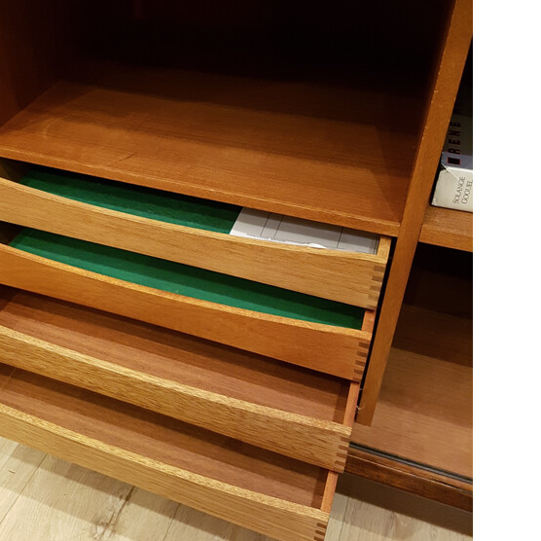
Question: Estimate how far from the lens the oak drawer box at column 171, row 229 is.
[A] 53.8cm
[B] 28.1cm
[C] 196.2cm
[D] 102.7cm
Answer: [D] 102.7cm

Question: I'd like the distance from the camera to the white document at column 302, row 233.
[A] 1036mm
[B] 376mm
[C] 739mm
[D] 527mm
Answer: [A] 1036mm

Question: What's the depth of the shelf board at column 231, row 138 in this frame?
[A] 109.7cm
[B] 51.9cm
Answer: [A] 109.7cm

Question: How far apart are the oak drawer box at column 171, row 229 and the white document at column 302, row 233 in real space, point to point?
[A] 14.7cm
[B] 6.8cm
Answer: [A] 14.7cm

